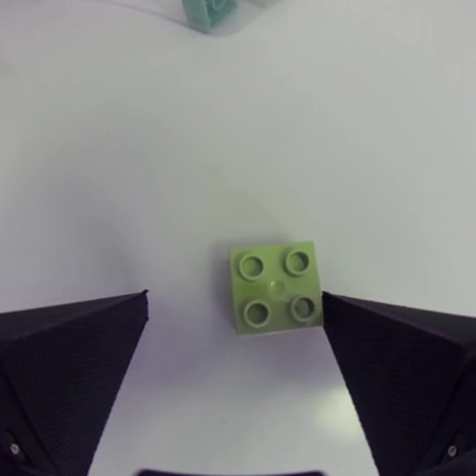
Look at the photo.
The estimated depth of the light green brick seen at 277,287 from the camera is 4.2 inches.
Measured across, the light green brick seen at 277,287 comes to 1.3 inches.
